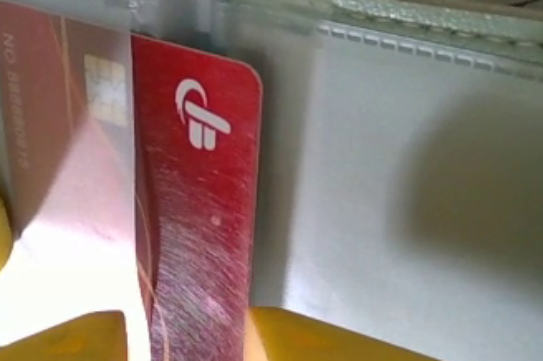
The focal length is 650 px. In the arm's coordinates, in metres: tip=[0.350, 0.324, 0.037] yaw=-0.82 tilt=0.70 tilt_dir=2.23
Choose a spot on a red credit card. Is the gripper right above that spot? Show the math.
Red credit card: at (199, 227)
Where the gripper would land: (230, 301)
Offset right in the picture ≈ -0.005 m
Offset up in the picture ≈ 0.012 m
Picture right, in the arm's axes = (cos(yaw), sin(yaw)) = (cos(-0.82), sin(-0.82)) = (0.682, -0.731)
Picture up, in the arm's axes = (-sin(yaw), cos(yaw)) = (0.731, 0.682)
Move = offset right × picture right + offset up × picture up = -0.005 × (0.682, -0.731) + 0.012 × (0.731, 0.682) = (0.005, 0.012) m
Target = tip + move = (0.350, 0.324) + (0.005, 0.012) = (0.355, 0.336) m
Length of the move = √(0.005² + 0.012²) = 0.013 m
Lined up (within 0.02 m)? 0.013 < 0.02, so yes
